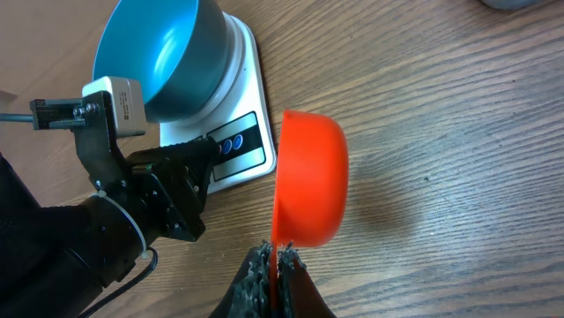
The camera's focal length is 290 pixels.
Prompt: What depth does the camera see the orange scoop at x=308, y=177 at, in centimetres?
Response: ~9.3 centimetres.

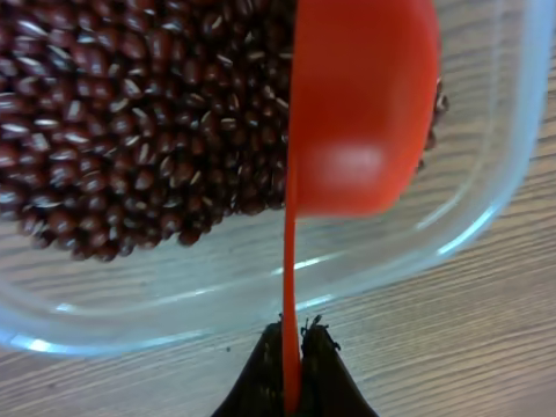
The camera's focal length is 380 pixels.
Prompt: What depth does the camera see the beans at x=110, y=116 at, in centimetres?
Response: ~11.1 centimetres.

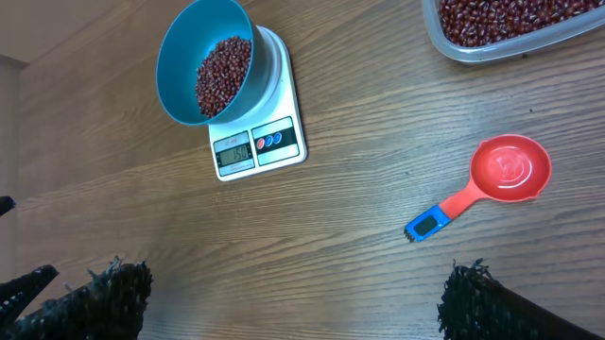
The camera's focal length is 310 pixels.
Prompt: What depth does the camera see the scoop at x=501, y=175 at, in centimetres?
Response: ~30.0 centimetres.

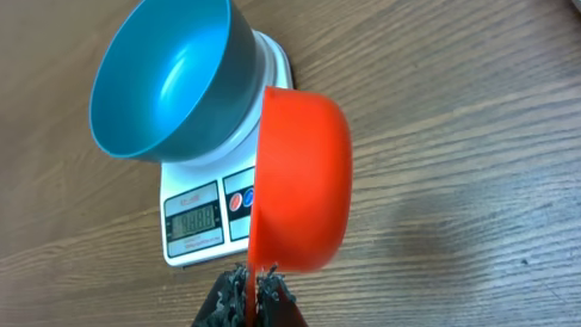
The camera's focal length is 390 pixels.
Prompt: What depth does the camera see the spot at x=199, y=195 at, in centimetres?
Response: ~34.2 centimetres.

